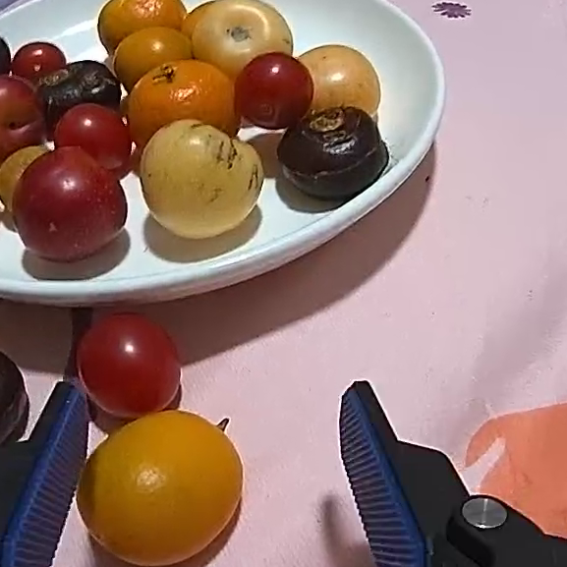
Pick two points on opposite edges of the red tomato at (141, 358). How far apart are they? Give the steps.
Physical size ≈ 2.8 cm
Edge pixels: (81, 377), (176, 348)
Size in pixels = √((176 - 81)² + (377 - 348)²) = 99 px
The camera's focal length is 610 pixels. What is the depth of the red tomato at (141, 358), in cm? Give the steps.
Depth = focal length · physical size / size in pixels = 610 · 2.8 / 99 = 17.3 cm
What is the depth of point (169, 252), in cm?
21.1
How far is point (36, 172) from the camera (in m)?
0.20
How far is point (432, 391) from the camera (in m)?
0.16
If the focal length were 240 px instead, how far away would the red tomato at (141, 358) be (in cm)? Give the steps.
Depth = focal length · physical size / size in pixels = 240 · 2.8 / 99 = 6.8 cm
